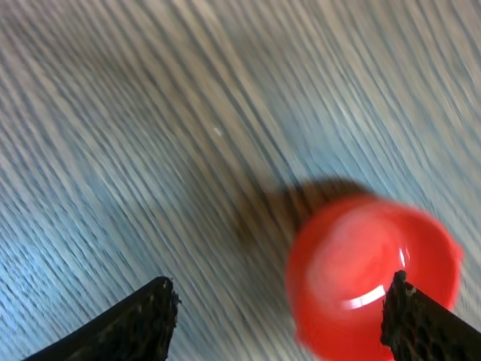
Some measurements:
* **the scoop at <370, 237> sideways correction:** right 3.6 centimeters
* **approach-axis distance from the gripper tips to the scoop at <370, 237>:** 3.9 centimeters
